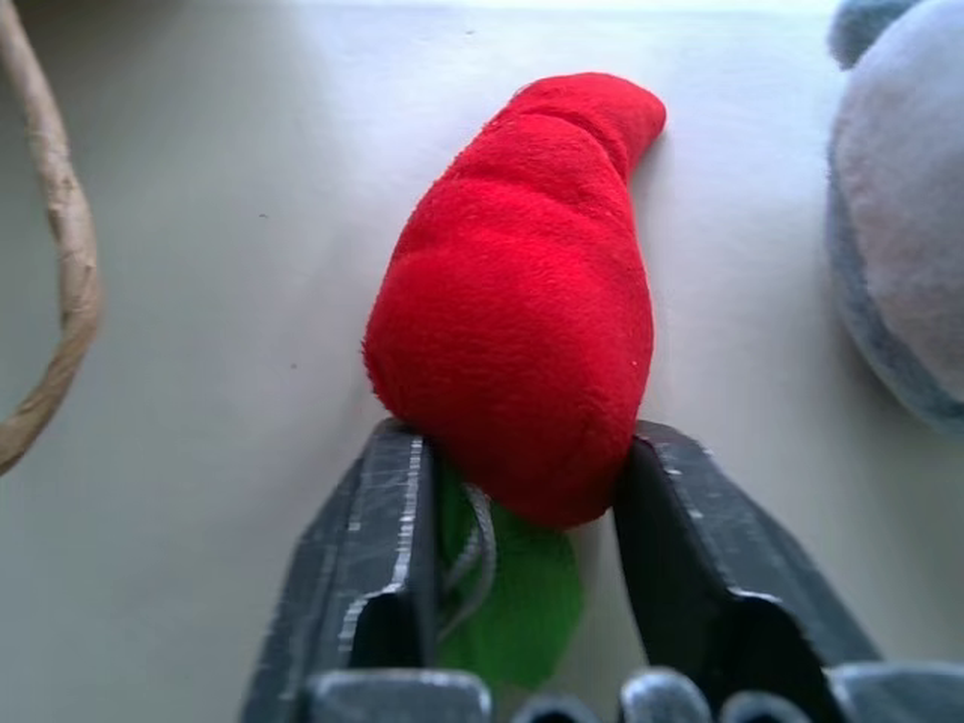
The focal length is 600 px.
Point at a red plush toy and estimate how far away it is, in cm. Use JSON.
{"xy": [509, 335], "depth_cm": 7.9}
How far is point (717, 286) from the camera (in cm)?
13.1
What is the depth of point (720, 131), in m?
0.154
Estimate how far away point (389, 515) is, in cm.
6.6
